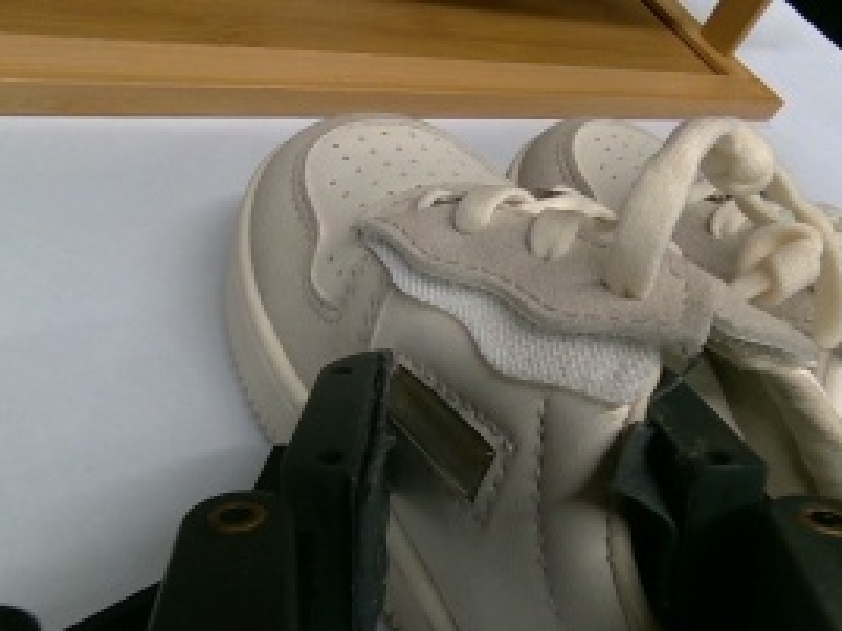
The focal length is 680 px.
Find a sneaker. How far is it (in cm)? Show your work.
Position in the image: (406, 258)
Edge pixels: (387, 609), (751, 304)
Size in pixels = sqrt((751 - 387)^2 + (609 - 304)^2) = 475 px
Real size: about 6.8 cm
Depth = focal length * real size / size in pixels = 680 * 6.8 / 475 = 9.7 cm
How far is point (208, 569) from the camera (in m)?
0.061
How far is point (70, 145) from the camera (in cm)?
16.5
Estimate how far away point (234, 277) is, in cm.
13.4
